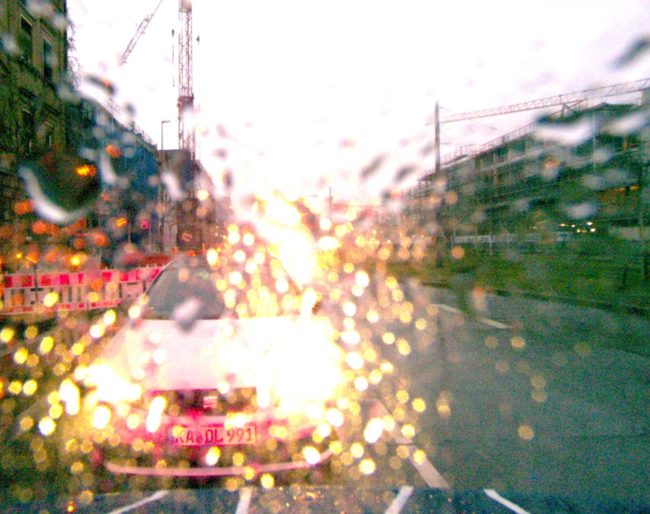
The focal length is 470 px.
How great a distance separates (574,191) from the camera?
2852 inches

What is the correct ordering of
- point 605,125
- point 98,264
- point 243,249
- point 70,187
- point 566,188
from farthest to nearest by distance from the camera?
point 566,188
point 605,125
point 70,187
point 98,264
point 243,249

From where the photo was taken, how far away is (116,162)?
25.4 meters

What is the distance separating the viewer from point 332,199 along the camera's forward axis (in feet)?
223

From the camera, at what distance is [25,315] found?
953cm

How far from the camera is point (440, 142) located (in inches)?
1137

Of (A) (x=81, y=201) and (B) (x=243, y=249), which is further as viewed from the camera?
(A) (x=81, y=201)

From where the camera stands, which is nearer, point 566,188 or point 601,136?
point 601,136

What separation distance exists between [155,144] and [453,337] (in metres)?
34.0

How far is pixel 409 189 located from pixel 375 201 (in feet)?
34.2

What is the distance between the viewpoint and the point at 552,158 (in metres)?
79.1

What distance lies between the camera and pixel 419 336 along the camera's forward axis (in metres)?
8.46

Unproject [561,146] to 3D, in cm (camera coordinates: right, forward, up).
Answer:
(3308, 7474, 1599)

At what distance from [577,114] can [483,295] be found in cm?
7070

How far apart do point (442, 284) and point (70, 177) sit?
18472 mm

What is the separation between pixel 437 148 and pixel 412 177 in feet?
15.8

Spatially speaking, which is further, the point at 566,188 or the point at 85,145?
the point at 566,188

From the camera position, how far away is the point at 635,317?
9.71 meters

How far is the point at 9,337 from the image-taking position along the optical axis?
8.86 meters

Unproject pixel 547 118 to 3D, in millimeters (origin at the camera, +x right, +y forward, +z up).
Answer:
(33668, 80442, 21664)

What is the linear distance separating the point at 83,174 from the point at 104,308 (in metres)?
17.3

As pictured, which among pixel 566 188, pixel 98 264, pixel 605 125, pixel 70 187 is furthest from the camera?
pixel 566 188

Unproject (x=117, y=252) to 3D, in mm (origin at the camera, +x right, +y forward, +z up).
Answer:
(-11967, 25353, 247)
